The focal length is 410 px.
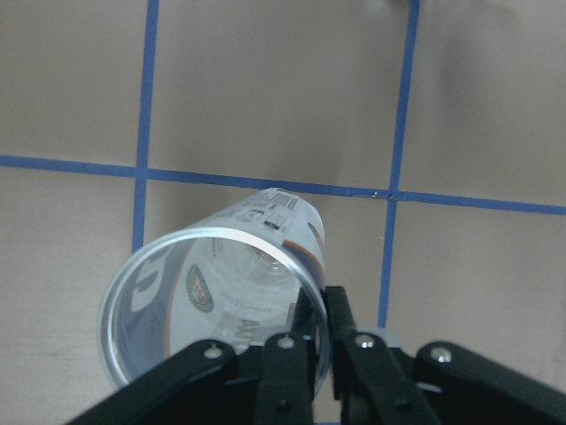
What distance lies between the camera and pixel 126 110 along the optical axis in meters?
0.364

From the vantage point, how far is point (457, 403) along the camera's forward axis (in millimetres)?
101

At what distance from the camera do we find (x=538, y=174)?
17.46 inches

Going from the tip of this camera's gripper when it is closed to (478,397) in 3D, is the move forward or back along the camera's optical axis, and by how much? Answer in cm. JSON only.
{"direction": "back", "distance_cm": 6.2}

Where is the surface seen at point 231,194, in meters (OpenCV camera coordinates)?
(-0.055, -0.016, 0.384)

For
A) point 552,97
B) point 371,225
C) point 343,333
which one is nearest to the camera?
point 343,333

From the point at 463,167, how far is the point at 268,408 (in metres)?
0.401

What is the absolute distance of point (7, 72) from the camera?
0.346m

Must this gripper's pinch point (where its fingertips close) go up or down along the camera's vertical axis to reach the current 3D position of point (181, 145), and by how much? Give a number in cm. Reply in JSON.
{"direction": "up", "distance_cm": 9.8}

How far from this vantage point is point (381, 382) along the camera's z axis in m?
0.094

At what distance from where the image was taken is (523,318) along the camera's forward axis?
44.7 cm

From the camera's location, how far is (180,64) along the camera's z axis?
1.213ft

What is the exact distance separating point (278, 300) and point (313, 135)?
196mm

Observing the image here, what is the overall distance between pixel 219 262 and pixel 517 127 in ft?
1.201

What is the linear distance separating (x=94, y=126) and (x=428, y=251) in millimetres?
339

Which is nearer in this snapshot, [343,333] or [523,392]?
[523,392]

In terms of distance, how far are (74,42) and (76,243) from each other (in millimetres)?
173

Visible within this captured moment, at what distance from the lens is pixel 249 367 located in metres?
0.106

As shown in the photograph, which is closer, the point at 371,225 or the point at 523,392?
the point at 523,392

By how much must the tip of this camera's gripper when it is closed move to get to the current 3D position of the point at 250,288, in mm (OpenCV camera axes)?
(-34, 6, 81)

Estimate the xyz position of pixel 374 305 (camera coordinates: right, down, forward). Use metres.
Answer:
(0.085, 0.095, 0.415)

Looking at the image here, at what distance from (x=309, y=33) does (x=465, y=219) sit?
24.4 cm

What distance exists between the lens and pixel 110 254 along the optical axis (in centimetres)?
36.9

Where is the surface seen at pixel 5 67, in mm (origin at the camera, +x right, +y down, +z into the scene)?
(-239, -120, 345)

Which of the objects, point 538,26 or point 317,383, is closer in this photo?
point 317,383

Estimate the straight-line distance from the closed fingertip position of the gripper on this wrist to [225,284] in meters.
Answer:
0.084

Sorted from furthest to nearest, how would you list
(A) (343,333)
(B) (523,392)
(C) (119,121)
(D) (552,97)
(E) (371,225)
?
(D) (552,97) → (E) (371,225) → (C) (119,121) → (A) (343,333) → (B) (523,392)
